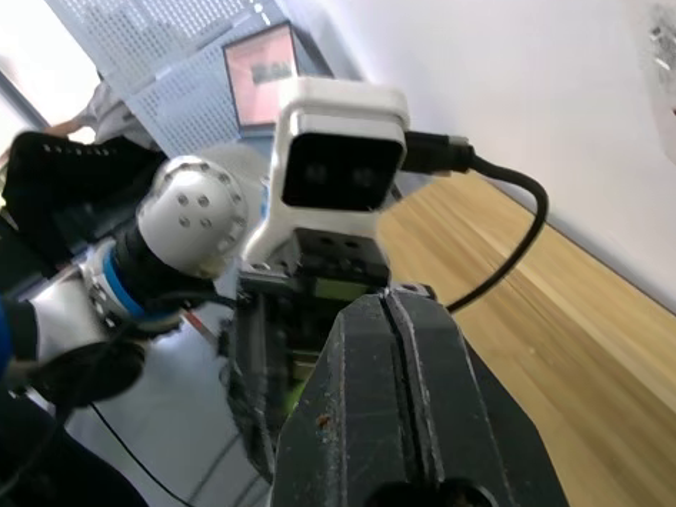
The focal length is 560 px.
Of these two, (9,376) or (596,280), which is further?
(596,280)

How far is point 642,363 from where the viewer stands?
0.368 meters

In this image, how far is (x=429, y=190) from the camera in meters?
0.686

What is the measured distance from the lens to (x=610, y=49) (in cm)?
32.4

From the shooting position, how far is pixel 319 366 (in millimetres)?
77

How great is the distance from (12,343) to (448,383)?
0.328 m

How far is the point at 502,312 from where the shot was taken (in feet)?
1.525

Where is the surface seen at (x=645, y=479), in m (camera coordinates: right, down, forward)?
(0.173, 0.128, 0.313)

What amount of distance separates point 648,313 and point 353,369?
15.40 inches

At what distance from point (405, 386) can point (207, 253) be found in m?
0.253

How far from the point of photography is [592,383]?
14.78 inches

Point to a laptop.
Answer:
(260, 59)

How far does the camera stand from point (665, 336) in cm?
37.5

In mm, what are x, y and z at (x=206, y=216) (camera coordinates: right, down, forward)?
(-70, -19, 300)

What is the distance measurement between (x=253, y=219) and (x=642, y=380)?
0.879 ft

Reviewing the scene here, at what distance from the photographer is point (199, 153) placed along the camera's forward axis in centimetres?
31.3

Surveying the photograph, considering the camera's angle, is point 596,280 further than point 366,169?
Yes

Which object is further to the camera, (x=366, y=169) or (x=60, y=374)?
(x=60, y=374)
